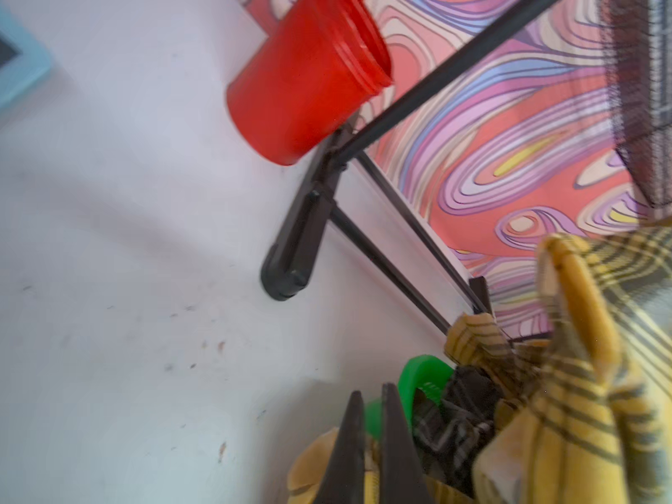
1. What's the depth of the point at (52,461) in this frame? Give it in inches. Roughly is fine.
6
2. The point at (419,98) is how far from the camera? Give it in inches. Roughly is fine.
12
3. Could you estimate how far the point at (433,269) is from the camera? Give it in inches. Roughly is fine.
24
4. Depth of the point at (325,198) from the viewer? Give it in inches. Roughly is fine.
12
5. Give an estimate of the distance between the point at (323,263) and the point at (419,98). Give it in inches. Roughly is fine.
8
6. Estimate the distance that separates the point at (52,461) and the point at (325,198). Give it in inches. Roughly is fine.
10
7. Looking at this photo, is the point at (323,263) farther from the camera than the point at (148,121)?
Yep
8. Compute the depth of the point at (314,158) in camera coordinates. Give it in inches. Roughly is fine.
15
